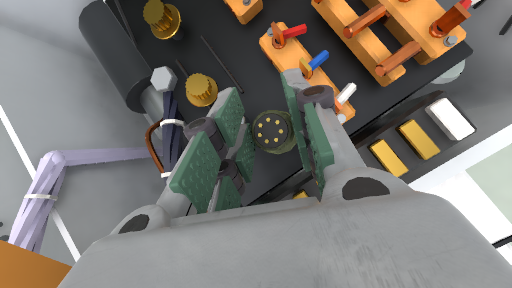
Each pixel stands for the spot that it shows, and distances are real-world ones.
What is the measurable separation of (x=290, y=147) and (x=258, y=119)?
4.4 cm

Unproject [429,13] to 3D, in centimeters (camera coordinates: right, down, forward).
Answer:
(13.4, -10.1, 14.5)

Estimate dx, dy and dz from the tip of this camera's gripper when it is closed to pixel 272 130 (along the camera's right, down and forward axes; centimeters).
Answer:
(0.5, 0.4, 1.0)

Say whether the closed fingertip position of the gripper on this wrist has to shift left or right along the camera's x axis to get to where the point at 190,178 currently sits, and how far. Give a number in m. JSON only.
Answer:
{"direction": "left", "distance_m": 0.031}

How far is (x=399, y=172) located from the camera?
0.461ft

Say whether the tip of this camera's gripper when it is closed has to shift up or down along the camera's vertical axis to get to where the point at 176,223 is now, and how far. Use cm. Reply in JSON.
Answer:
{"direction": "down", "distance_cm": 3.6}

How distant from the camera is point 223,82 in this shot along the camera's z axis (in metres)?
0.206

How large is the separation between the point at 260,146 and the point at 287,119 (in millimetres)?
28

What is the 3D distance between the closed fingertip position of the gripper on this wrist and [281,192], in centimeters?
8.2

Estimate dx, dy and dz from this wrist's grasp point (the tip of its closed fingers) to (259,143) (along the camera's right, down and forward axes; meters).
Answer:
(-0.005, 0.014, 0.013)

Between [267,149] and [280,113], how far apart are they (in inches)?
1.11

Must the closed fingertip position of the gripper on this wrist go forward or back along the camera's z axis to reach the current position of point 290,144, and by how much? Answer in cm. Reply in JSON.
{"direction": "forward", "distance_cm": 3.9}

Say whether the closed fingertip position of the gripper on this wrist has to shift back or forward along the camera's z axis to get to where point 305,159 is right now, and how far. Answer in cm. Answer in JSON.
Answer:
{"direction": "back", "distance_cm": 1.9}

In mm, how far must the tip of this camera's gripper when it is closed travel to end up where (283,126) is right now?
15

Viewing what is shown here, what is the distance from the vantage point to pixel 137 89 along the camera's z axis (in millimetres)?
384

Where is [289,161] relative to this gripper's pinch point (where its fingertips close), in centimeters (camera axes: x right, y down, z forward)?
(2.6, 3.2, 6.3)

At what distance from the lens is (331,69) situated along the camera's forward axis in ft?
0.593

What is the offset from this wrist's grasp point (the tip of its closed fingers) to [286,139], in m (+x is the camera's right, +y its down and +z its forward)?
(0.015, 0.011, 0.010)

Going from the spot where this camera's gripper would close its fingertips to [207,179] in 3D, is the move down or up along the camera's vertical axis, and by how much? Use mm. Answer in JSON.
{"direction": "down", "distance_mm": 29}

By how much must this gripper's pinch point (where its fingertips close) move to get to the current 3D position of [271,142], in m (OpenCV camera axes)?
(0.004, 0.013, 0.010)
